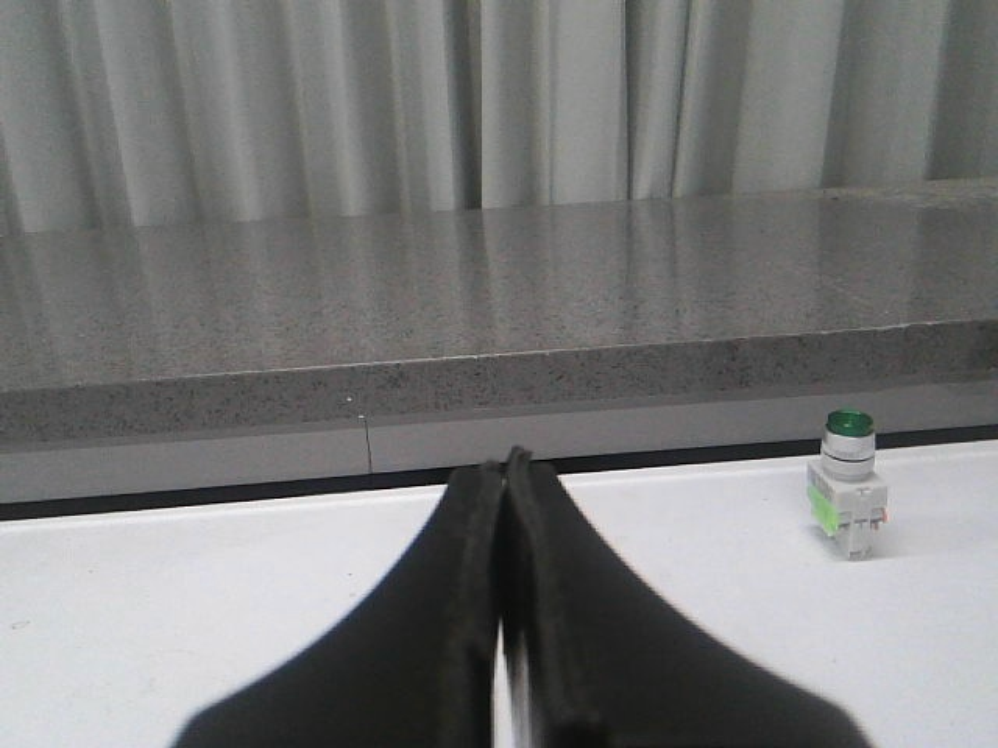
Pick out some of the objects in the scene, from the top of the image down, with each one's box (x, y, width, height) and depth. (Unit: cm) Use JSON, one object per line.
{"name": "grey curtain", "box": [0, 0, 998, 232], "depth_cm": 103.2}
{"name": "clear bottle green cap", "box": [826, 408, 47, 28], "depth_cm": 42.5}

